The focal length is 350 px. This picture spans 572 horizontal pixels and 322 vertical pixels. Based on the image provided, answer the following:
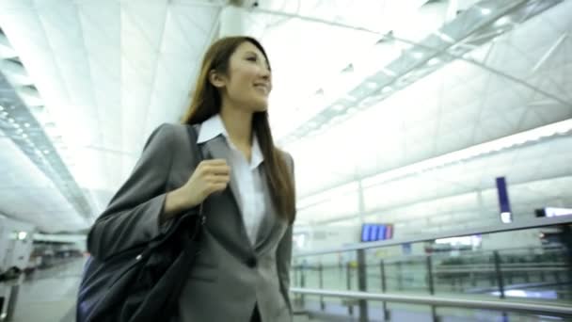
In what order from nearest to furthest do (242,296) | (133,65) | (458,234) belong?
(242,296), (458,234), (133,65)

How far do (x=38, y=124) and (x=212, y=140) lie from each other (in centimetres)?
798

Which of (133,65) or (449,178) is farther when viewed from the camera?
(449,178)

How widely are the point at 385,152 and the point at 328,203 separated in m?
18.1

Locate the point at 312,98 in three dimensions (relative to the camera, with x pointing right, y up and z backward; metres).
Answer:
(1.80, 4.19, -23.22)

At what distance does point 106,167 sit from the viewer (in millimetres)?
37375

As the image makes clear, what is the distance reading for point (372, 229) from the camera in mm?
26062

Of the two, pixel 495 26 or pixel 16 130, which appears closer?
pixel 16 130

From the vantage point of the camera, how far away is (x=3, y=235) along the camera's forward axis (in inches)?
184

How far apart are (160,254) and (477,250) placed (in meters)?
4.29

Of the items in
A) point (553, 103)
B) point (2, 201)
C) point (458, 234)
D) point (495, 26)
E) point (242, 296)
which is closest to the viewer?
point (242, 296)

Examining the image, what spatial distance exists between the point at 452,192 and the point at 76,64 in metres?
39.2

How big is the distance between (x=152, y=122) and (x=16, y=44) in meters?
11.8

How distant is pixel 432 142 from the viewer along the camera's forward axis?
30.3m

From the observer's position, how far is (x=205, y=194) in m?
1.04

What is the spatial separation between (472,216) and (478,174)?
9285mm

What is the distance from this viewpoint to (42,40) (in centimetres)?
1700

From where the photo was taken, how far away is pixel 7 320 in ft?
17.3

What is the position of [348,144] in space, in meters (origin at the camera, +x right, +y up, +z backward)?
(5.75, 1.51, -31.89)

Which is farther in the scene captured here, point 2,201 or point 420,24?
point 420,24

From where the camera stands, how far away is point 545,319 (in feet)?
10.00

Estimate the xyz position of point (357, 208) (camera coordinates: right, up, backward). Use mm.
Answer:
(10167, -6800, -49625)

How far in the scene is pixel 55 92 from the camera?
21641 mm
